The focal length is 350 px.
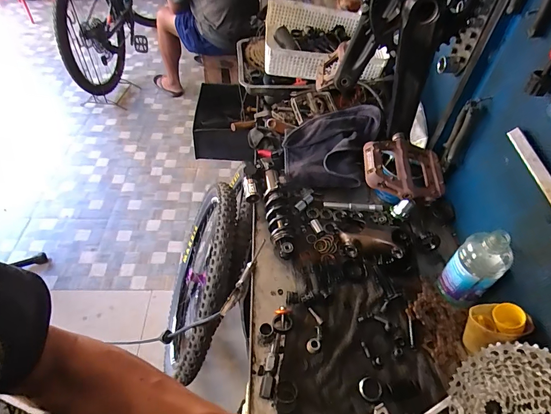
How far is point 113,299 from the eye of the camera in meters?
1.512

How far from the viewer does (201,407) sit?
1.247ft

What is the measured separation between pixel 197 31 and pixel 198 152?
3.782ft

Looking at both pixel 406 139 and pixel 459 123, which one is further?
pixel 459 123

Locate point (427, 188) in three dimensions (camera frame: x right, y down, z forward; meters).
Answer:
(0.204, -0.024, 0.464)

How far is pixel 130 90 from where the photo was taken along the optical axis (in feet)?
8.068

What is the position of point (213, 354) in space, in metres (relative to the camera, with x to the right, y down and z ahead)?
(-0.246, 0.586, 1.380)

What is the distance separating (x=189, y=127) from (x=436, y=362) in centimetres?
205.3

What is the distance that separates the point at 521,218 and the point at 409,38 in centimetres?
34.3

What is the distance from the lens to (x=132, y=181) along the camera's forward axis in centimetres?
193.7

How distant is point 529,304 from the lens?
1.730 feet

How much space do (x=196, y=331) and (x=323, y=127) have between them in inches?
23.92

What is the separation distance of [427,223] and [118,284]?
134.7 cm

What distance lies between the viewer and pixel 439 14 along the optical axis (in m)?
0.389

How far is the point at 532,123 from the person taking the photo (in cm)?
52.9

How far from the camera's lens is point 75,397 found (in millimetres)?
354

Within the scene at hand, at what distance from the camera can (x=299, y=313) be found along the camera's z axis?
1.989 feet

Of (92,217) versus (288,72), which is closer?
(288,72)

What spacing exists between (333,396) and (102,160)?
75.26 inches

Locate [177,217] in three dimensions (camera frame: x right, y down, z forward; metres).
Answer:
(-0.514, 0.057, 1.821)

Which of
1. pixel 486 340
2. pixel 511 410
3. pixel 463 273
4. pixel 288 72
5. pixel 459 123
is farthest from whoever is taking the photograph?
pixel 288 72

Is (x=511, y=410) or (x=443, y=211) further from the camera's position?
(x=443, y=211)

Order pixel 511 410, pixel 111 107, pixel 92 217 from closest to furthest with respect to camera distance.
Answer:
1. pixel 511 410
2. pixel 92 217
3. pixel 111 107
